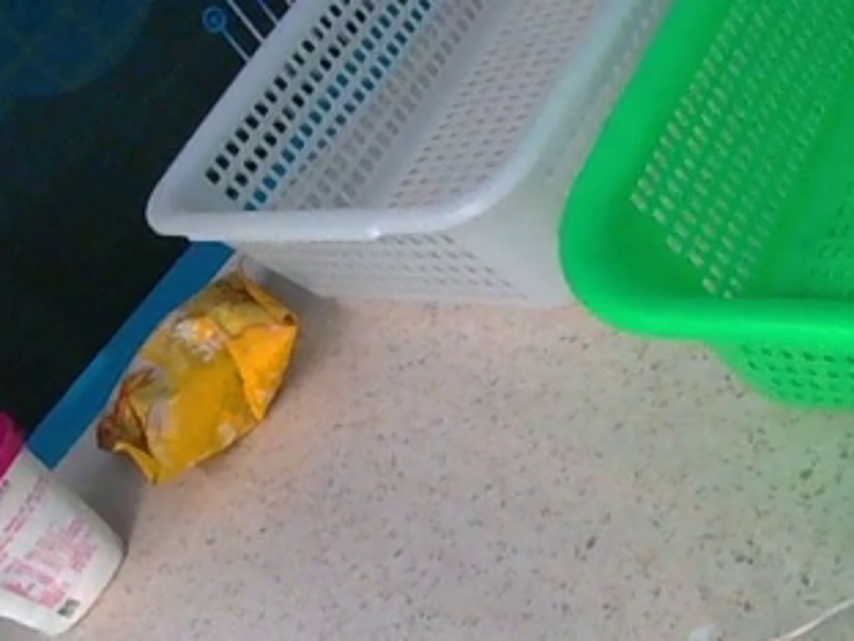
For my lab report, what is the width of the yellow snack packet seen at (203, 382)?
A) 6.6 inches B) 4.3 inches C) 2.8 inches
=> B
How far is the white basket seen at (392, 154) to the yellow snack packet seen at (203, 382)?
A) 2.0 inches B) 7.7 inches C) 4.9 inches D) 3.1 inches
=> B
Which has more distance from the camera: the yellow snack packet seen at (203, 382) or the white basket seen at (392, 154)?
A) the yellow snack packet B) the white basket
=> B
